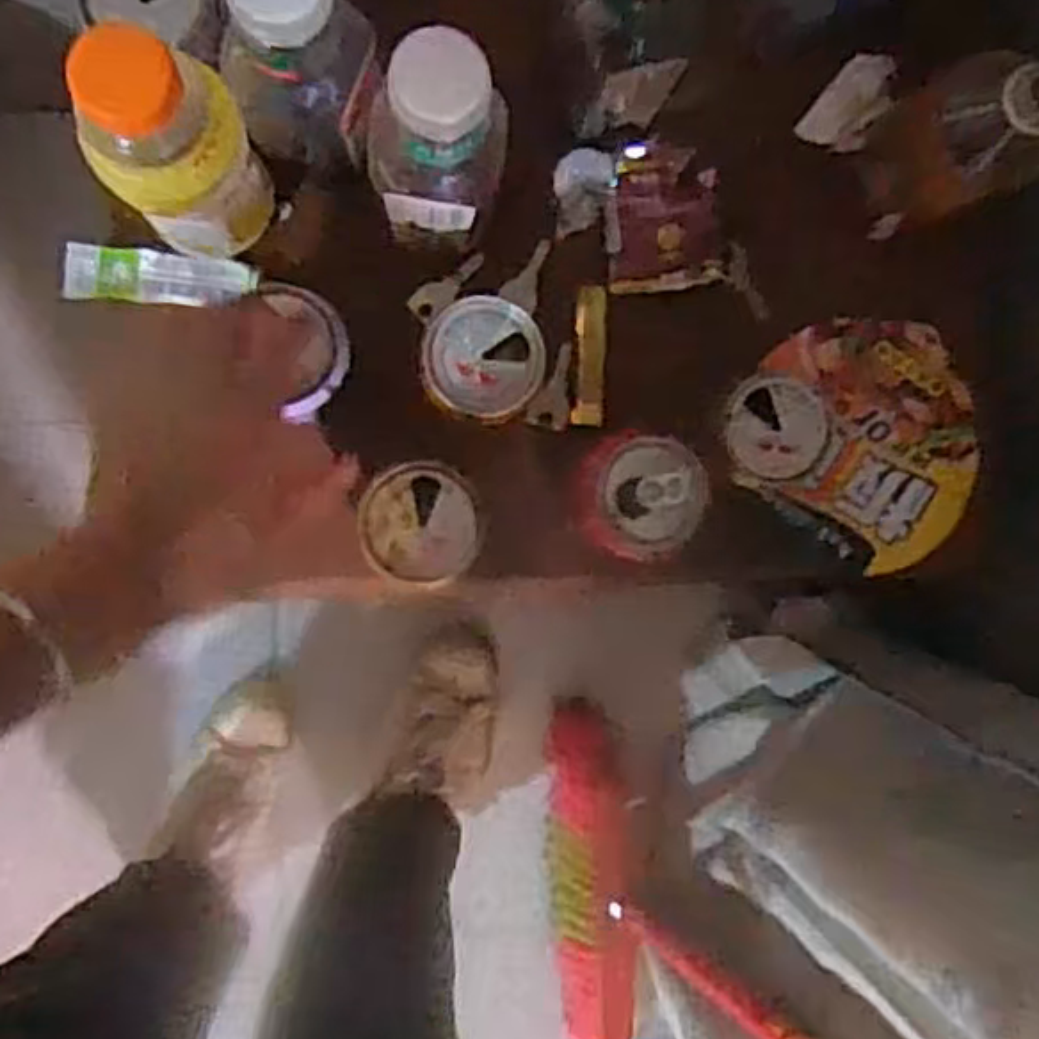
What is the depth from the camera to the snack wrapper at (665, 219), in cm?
64.7
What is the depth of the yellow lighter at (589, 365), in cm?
65.3
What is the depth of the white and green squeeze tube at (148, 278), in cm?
61.3
